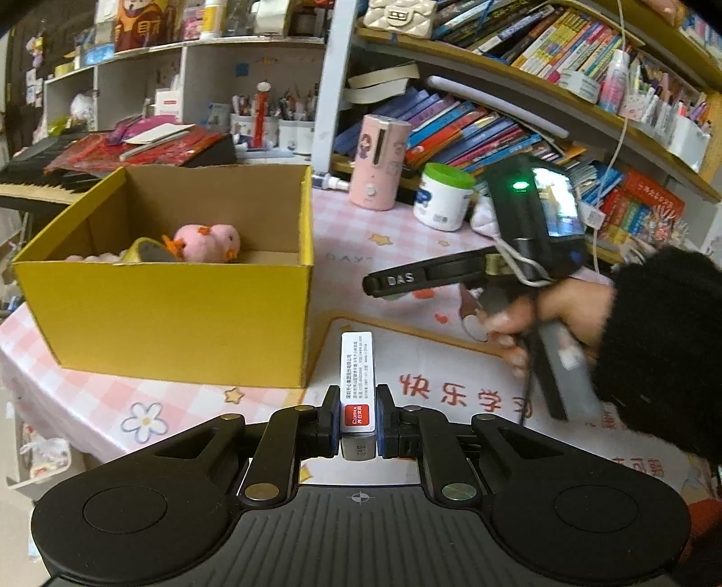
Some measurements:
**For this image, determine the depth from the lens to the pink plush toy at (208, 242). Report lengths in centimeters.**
The pink plush toy at (208, 242) sits about 33.1 centimeters away.

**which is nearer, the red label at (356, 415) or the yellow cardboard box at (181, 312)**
The red label.

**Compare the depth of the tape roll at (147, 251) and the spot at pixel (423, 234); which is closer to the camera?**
The tape roll at (147, 251) is closer to the camera.

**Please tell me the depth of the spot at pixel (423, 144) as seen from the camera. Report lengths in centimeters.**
It's 63.7 centimeters away.

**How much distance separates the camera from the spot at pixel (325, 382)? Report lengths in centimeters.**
Roughly 27.9 centimeters.

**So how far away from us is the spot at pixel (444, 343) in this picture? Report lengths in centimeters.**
Around 34.5 centimeters.

